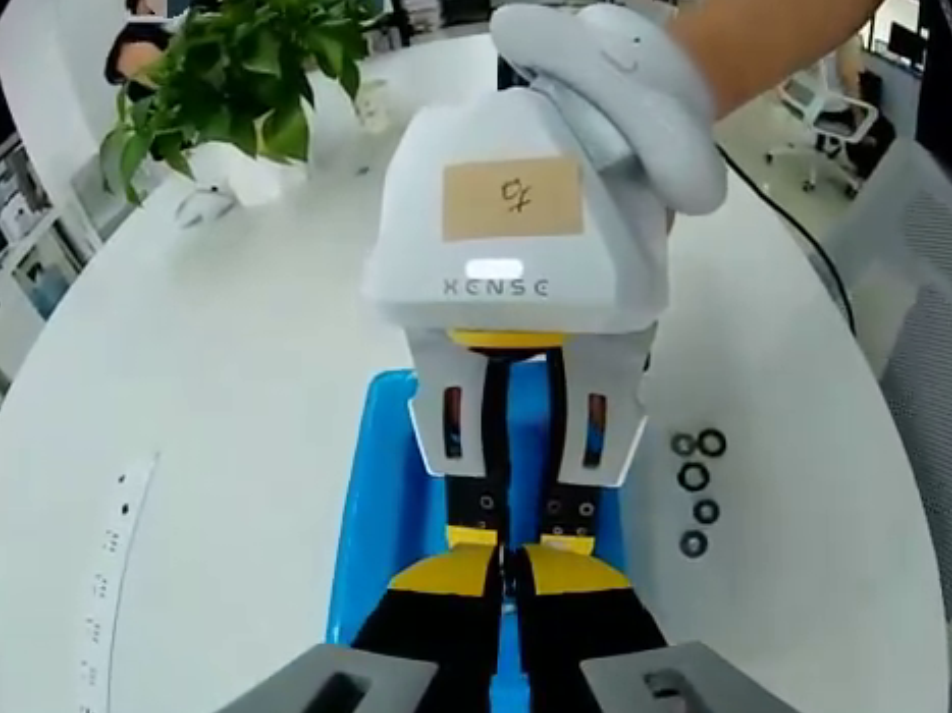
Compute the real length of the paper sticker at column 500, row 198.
2.5 centimetres

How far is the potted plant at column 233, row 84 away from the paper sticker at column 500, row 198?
47.2 centimetres

